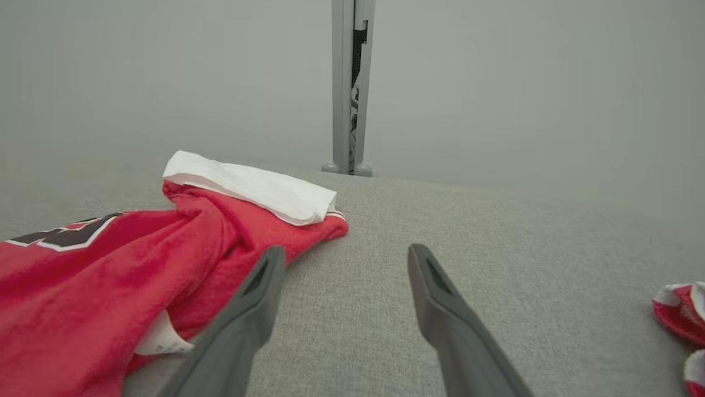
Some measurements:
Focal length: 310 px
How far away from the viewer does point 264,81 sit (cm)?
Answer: It's roughly 59.1 centimeters from the lens.
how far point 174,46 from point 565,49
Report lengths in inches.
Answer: roughly 26.5 inches
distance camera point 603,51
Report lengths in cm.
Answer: 50.5 centimeters or so.
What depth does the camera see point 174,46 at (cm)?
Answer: I'd estimate 57.4 centimeters.
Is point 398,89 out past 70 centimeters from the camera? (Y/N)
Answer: N
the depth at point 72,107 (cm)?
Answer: Roughly 65.9 centimeters from the viewpoint.
